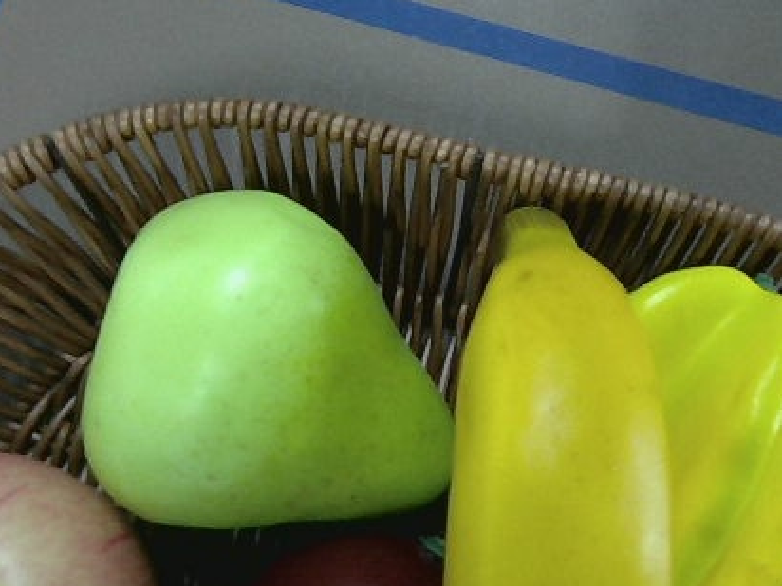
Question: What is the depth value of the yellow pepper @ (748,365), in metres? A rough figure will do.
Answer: around 0.17 m

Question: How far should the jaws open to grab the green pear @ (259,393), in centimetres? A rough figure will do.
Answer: around 7 cm

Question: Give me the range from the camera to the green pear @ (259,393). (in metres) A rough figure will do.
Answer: around 0.18 m

